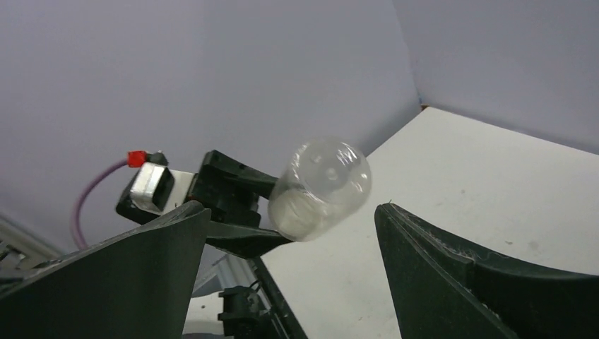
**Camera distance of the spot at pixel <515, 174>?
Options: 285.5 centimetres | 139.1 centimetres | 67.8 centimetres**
67.8 centimetres

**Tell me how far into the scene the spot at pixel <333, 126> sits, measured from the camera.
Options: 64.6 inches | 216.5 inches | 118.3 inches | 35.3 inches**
35.3 inches

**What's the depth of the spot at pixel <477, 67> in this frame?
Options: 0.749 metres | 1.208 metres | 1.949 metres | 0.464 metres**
0.749 metres

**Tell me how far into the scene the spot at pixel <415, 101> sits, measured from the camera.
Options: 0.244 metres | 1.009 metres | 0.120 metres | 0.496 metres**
1.009 metres

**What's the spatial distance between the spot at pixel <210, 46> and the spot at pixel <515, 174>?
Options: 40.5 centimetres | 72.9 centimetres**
72.9 centimetres

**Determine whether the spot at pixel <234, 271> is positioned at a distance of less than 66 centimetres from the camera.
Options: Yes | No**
No

